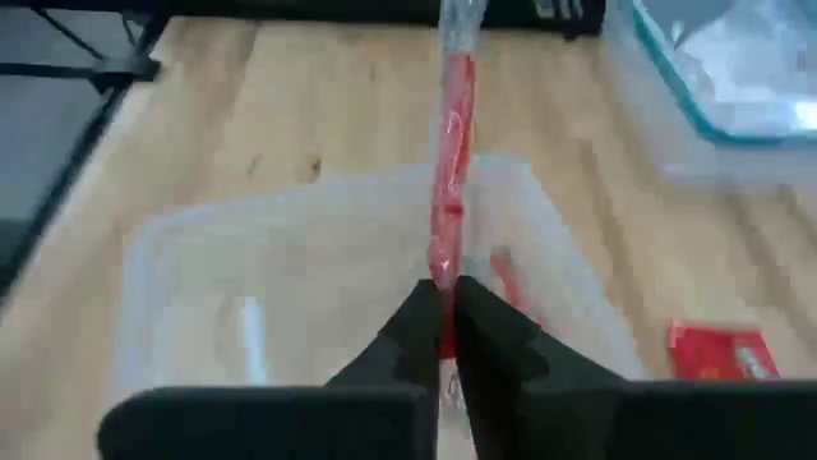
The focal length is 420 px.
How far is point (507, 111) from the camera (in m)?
0.372
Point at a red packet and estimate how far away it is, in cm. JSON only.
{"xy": [716, 353], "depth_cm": 25.0}
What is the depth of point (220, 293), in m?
0.260
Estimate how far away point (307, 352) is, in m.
0.242
